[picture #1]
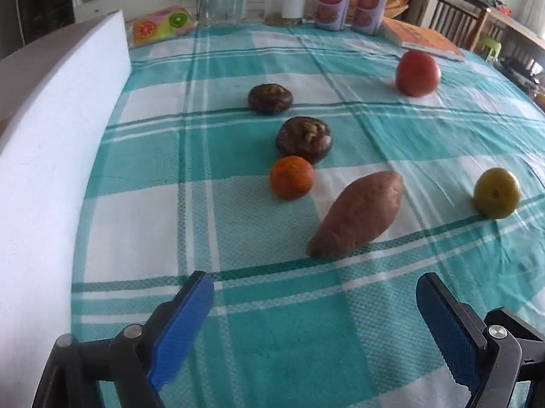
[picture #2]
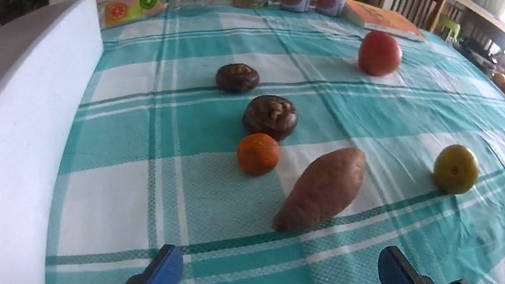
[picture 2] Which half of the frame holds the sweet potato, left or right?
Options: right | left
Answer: right
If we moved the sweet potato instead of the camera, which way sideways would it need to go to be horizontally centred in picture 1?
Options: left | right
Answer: left
